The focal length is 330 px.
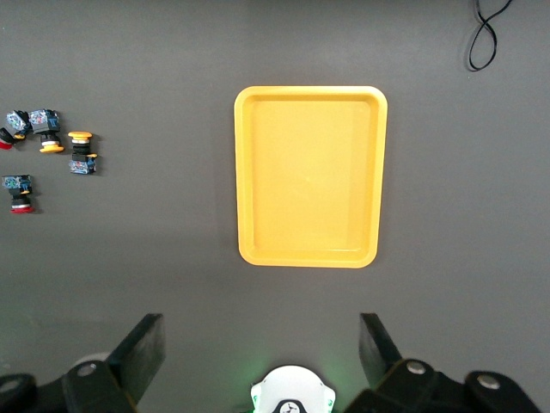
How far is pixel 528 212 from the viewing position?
618mm

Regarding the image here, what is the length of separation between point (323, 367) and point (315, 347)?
0.055 m

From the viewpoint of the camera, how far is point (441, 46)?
0.563 meters

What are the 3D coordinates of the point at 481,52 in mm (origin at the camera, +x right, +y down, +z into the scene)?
(348, -265, 560)

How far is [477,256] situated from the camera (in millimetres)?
647

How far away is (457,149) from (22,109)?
2.743ft

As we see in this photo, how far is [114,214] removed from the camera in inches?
27.03

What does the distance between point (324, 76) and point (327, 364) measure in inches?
23.54

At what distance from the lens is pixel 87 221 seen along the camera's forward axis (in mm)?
695

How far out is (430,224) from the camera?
2.095 feet

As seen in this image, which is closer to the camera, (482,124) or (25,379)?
(25,379)

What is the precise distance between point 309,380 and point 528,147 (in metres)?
0.625

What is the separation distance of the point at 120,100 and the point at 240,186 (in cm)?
28.2

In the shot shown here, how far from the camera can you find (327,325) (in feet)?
2.326

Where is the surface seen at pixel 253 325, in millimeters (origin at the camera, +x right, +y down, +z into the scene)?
(-51, 257, 723)

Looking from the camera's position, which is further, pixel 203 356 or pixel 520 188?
pixel 203 356

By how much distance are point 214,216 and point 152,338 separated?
53.8 centimetres

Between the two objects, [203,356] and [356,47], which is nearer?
[356,47]

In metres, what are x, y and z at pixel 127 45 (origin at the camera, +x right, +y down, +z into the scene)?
(-0.274, -0.298, 0.604)

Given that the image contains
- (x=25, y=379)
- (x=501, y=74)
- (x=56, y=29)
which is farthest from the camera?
(x=56, y=29)

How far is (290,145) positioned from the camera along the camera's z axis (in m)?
0.621

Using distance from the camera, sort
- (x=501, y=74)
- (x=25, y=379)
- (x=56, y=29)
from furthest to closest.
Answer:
(x=56, y=29), (x=501, y=74), (x=25, y=379)

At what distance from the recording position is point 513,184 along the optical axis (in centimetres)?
60.8
